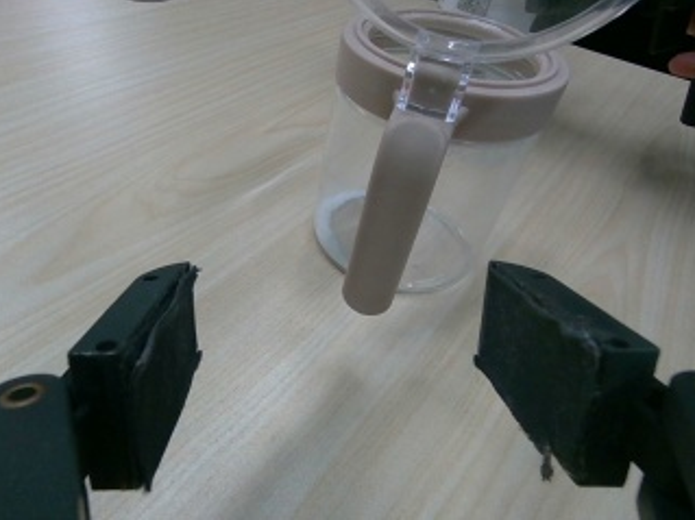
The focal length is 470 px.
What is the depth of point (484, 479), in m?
0.149
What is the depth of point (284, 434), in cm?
15.3
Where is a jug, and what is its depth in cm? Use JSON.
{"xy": [452, 77], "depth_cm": 12.4}
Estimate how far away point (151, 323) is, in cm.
7.7
